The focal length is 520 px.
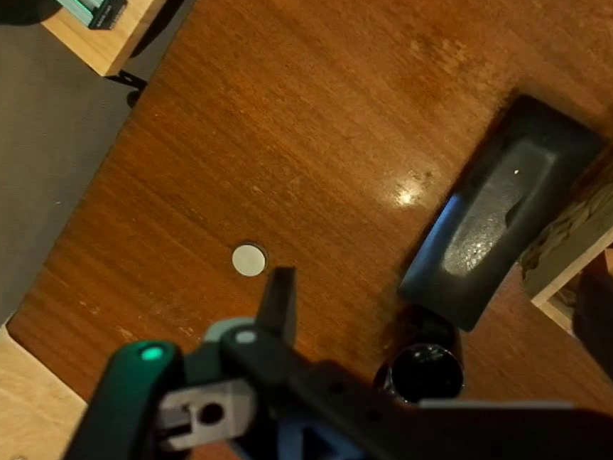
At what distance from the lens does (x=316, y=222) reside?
62.3 centimetres

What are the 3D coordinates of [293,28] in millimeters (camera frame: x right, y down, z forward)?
(-14, -214, 558)

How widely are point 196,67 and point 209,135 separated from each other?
0.08 metres

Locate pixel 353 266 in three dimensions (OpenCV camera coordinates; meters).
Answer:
(0.058, 0.044, 0.632)

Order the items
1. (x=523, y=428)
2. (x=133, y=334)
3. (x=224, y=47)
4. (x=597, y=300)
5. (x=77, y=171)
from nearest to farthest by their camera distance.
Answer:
(x=523, y=428) < (x=597, y=300) < (x=224, y=47) < (x=133, y=334) < (x=77, y=171)

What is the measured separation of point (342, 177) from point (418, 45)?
16.3 cm

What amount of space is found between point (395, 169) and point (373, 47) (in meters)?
0.13

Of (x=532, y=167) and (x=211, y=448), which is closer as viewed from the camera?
(x=532, y=167)

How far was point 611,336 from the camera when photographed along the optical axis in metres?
0.13

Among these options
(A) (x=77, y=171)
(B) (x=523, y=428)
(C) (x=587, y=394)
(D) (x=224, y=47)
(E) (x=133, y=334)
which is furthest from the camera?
(A) (x=77, y=171)

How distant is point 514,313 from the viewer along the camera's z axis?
0.61m

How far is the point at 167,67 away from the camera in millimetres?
601

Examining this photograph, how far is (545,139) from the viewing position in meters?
0.52

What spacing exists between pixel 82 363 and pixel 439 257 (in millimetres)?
537

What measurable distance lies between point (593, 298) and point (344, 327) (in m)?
0.53

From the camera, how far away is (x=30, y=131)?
1.60m

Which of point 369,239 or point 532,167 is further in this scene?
point 369,239

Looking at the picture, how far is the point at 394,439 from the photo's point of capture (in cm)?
7.7

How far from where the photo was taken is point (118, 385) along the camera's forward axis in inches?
3.92

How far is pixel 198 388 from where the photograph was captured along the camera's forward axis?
0.368ft

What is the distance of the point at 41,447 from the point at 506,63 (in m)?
0.87

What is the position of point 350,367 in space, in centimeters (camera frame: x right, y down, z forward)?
(5.8, 18.1, 68.1)

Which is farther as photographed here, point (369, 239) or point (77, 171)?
point (77, 171)
